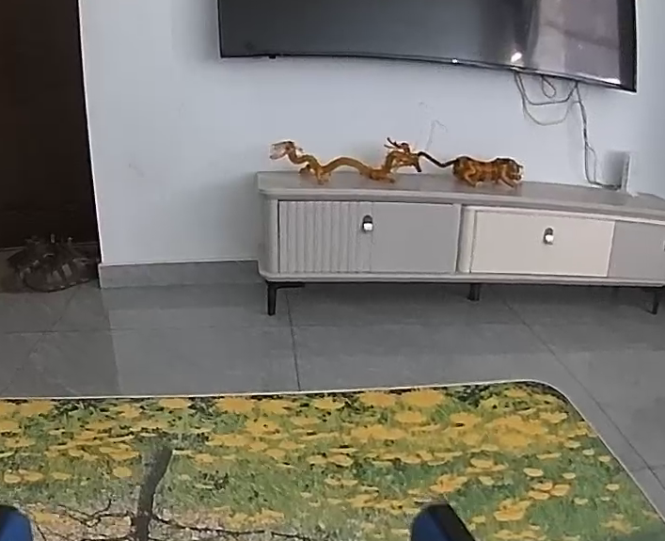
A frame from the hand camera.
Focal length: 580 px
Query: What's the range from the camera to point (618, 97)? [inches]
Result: 81.5 in
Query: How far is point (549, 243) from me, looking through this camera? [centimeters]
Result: 189.4 cm
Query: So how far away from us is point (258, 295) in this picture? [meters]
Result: 1.999 m
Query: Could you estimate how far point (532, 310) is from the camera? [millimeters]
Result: 2008 mm
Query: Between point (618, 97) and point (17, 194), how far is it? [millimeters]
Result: 2701 mm
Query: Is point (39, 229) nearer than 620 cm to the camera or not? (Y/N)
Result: Y
